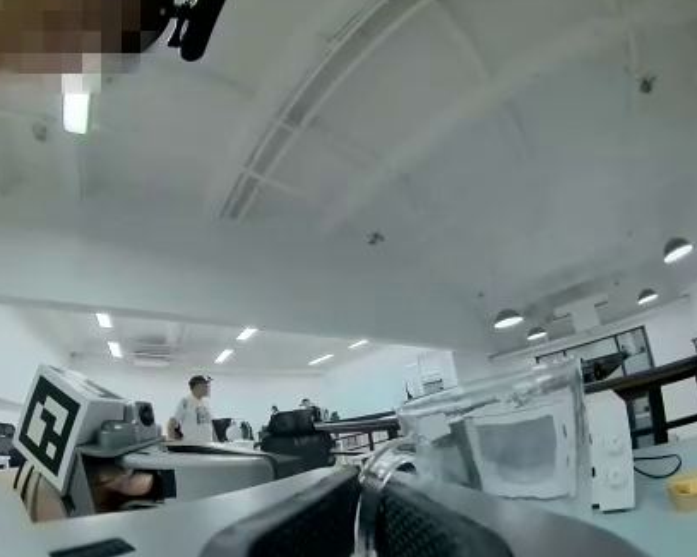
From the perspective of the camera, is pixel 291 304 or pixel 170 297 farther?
pixel 291 304

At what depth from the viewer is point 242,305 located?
9.311ft

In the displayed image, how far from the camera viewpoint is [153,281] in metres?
2.36

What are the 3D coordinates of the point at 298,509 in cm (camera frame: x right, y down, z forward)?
(-1.7, 6.9, 5.9)

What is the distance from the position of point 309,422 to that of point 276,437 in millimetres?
269

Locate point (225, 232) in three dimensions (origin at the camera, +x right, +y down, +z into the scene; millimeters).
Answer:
(-1429, -570, 2964)

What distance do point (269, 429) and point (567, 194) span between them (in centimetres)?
478.3

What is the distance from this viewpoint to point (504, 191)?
10.736 feet

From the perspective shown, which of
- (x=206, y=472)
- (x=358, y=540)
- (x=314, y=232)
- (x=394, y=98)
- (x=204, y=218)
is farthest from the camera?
(x=314, y=232)

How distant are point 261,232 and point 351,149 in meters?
1.43

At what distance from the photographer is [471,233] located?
3952mm

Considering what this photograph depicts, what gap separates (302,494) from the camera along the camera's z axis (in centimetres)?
6.8

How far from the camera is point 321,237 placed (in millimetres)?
3706

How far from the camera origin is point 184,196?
262.1cm

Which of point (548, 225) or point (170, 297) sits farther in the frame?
point (548, 225)

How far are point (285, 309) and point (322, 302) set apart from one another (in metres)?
0.53

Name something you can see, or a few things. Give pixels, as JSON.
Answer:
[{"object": "cup", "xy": [504, 431]}]

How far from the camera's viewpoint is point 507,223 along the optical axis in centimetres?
374.4
